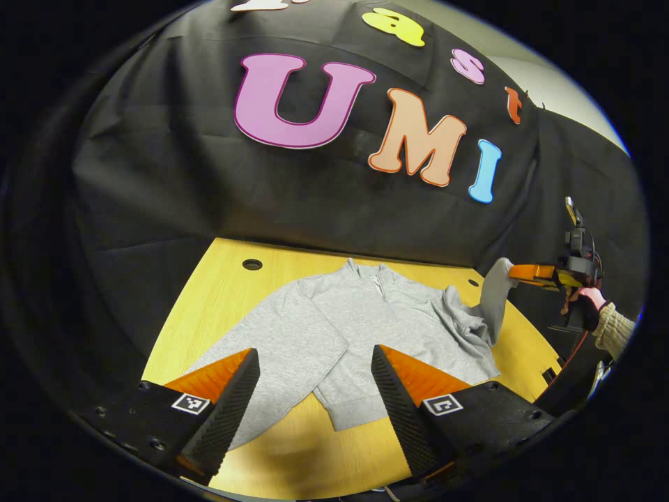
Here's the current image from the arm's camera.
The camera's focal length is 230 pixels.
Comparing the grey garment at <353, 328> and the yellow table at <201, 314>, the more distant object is the grey garment.
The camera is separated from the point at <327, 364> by 12.2 inches.
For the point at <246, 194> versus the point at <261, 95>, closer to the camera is the point at <261, 95>.
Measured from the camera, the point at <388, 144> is 21.2 inches away.
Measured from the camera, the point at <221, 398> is 2.7 inches away.
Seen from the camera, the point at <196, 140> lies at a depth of 16.0 inches.
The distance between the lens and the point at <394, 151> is 21.9 inches.
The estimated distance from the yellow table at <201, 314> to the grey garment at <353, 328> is 11.9 inches.
